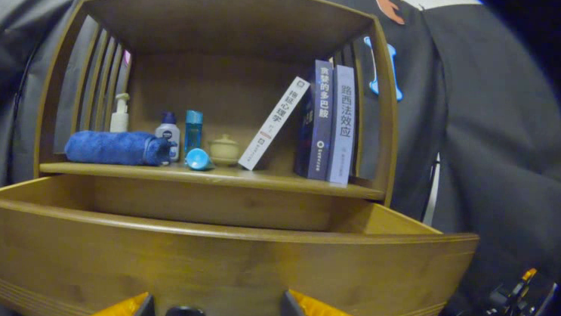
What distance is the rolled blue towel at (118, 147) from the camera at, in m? 0.324 metres
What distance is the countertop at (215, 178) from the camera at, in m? 0.306 metres
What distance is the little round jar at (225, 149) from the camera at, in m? 0.546 metres
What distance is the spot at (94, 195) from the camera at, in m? 0.359 metres
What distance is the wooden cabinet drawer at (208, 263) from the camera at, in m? 0.125 metres
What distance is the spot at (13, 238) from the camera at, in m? 0.091 metres
